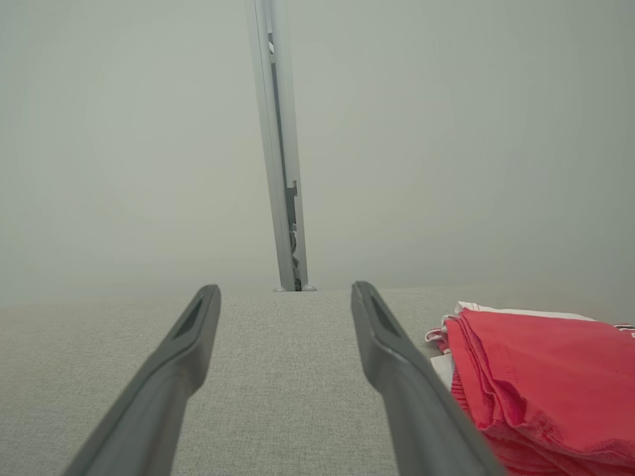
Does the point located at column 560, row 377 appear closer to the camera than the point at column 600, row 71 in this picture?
yes

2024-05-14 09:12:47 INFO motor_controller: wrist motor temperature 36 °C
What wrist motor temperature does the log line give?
The log line gives a wrist motor temperature of 36 °C.

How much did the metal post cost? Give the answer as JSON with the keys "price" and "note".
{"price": null, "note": "The photo doesn't show what the post cost, so I can't tell."}

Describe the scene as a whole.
Two dark gripper fingers reach in over a flat grey surface, with folded red and white cloth at the right. A metal post rises behind the surface against a plain pale background.

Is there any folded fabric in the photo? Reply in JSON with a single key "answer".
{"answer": "yes"}

